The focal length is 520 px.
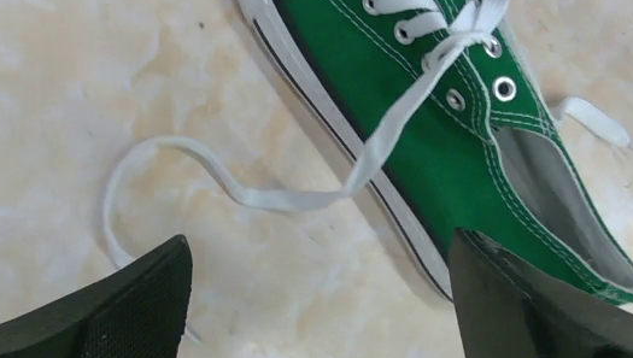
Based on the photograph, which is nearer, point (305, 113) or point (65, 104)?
point (65, 104)

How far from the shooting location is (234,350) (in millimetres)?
222

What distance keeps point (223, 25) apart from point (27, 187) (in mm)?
105

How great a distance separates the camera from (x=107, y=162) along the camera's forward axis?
8.39 inches

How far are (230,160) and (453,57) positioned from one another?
0.103m

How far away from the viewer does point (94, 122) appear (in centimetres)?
21.3

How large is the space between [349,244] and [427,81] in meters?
0.090

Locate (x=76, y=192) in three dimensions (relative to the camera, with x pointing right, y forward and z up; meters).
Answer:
(-0.096, 0.209, -0.005)

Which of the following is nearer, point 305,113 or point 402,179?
point 402,179

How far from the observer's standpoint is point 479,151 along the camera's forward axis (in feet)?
0.687

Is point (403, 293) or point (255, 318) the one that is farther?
point (403, 293)

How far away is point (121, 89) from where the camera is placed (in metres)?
0.217

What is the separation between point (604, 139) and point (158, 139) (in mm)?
240

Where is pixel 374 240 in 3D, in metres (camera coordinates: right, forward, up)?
(0.027, 0.245, -0.029)

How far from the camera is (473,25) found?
192 millimetres

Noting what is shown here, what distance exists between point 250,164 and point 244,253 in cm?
3.9

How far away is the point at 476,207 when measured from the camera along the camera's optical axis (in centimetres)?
21.4

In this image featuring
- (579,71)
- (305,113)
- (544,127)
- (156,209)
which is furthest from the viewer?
(579,71)

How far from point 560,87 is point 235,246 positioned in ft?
0.644

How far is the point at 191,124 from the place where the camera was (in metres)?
0.224

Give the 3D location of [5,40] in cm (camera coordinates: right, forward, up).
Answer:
(-12.2, 20.5, 5.5)

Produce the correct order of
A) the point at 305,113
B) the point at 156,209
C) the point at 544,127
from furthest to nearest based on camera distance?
the point at 305,113 → the point at 156,209 → the point at 544,127

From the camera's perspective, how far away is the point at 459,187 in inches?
8.43
